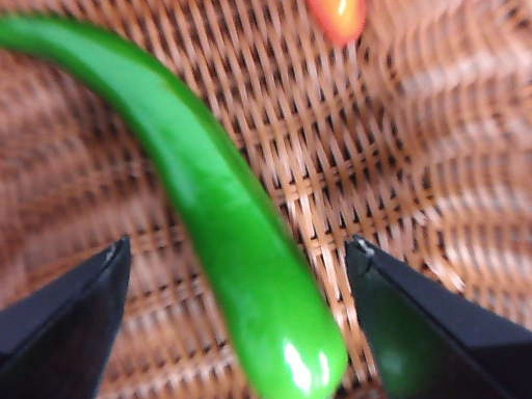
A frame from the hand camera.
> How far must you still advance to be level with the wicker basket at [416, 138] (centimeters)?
about 3.9 centimetres
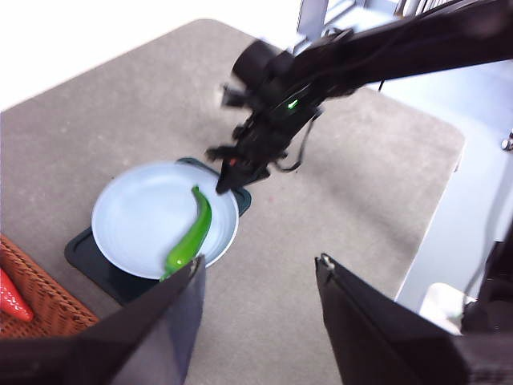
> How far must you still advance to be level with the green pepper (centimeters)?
about 34.8 centimetres
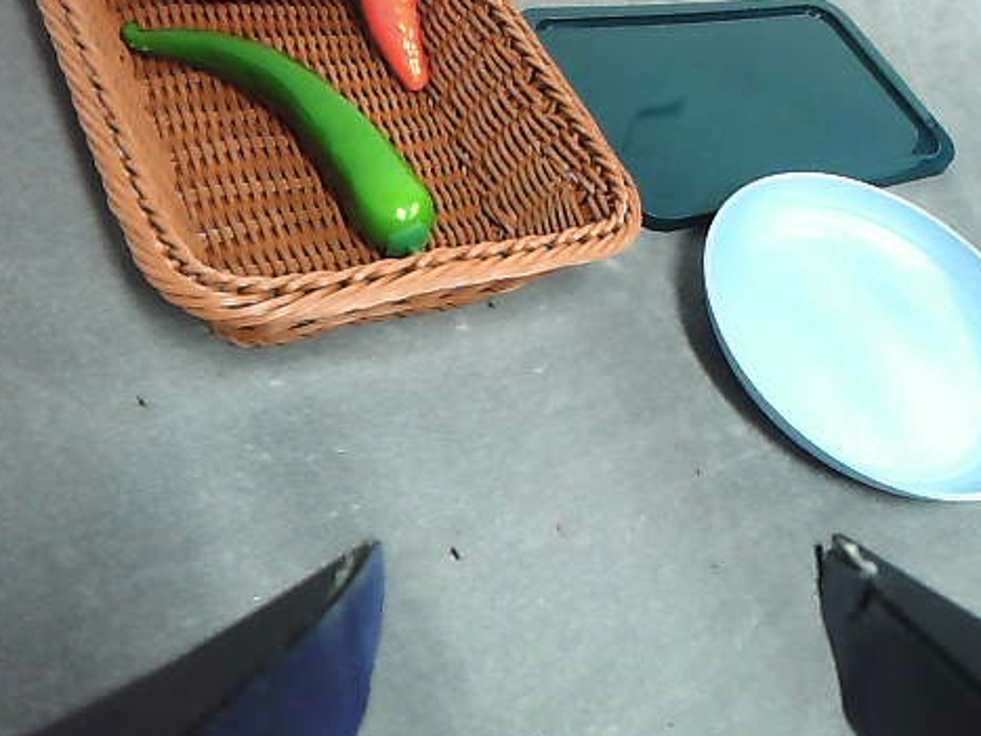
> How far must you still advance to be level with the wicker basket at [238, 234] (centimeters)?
about 26.2 centimetres
